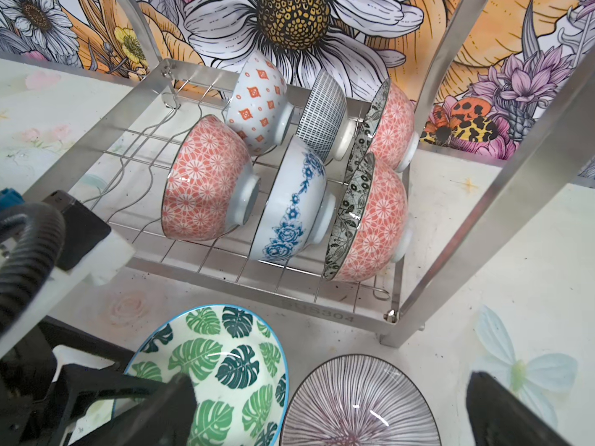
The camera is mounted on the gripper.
<question>Which is closer to the camera if you compare the point at (84, 180) and the point at (435, 366)?
A) the point at (84, 180)
B) the point at (435, 366)</question>
<answer>B</answer>
<question>Report the depth value at the striped bowl at (359, 415).
A) 0.412 m
B) 0.230 m</question>
<answer>B</answer>
<question>Say the depth of the point at (377, 350).
A) 0.621 m
B) 0.274 m
C) 0.413 m
D) 0.182 m</question>
<answer>B</answer>
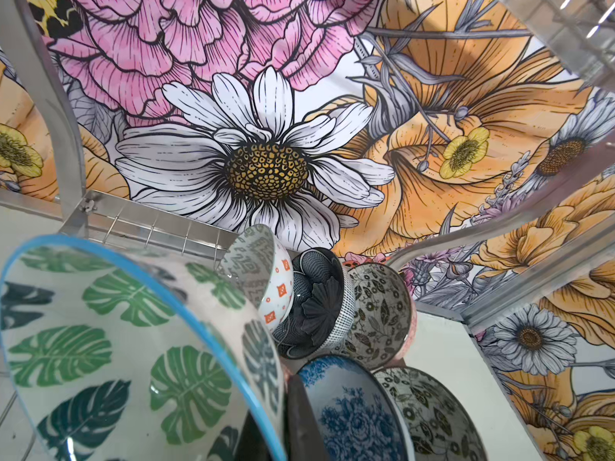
<question>Which is closer to the camera if you compare the green leaf-print bowl at (117, 351) and the point at (466, 352)?
A) the green leaf-print bowl at (117, 351)
B) the point at (466, 352)</question>
<answer>A</answer>
<question>Report the depth value at the point at (354, 370).
A) 0.207 m
B) 0.131 m</question>
<answer>A</answer>
<question>Say the depth of the point at (511, 105).
A) 0.533 m
B) 0.333 m</question>
<answer>B</answer>
